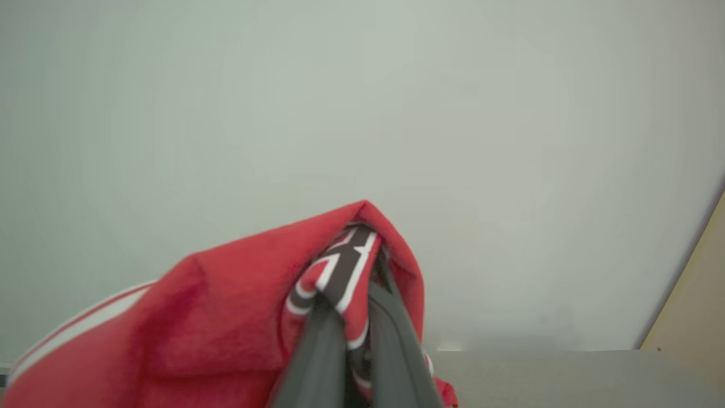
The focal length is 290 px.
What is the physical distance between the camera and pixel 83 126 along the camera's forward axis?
1.692 ft

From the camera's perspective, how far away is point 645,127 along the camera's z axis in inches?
26.11

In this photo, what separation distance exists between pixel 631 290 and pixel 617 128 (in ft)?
1.573

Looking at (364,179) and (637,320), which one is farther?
(637,320)

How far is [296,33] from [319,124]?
15.8 centimetres

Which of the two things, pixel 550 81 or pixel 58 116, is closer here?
pixel 58 116

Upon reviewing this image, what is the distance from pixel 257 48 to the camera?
0.533m

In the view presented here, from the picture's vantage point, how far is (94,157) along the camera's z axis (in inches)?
20.81

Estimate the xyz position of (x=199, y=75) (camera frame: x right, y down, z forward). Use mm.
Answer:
(-293, -230, 528)

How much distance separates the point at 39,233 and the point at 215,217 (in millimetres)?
345

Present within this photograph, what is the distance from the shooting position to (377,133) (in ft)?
1.955

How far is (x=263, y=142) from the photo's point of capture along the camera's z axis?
0.569 meters

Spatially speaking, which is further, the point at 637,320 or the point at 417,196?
the point at 637,320

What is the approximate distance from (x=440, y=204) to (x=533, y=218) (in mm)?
241

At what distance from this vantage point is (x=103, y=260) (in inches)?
22.28

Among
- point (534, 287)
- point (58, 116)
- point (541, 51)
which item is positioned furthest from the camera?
point (534, 287)

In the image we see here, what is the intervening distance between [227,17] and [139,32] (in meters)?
0.152

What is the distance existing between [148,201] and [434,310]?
0.675 meters

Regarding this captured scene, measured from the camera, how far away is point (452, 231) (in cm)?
66.6

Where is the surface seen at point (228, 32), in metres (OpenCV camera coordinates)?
(-0.234, -0.298, 0.522)

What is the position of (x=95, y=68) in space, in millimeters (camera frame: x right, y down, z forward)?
(-466, -238, 502)

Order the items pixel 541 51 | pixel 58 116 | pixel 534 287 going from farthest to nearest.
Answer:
1. pixel 534 287
2. pixel 541 51
3. pixel 58 116

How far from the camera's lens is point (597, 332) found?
2.653 feet
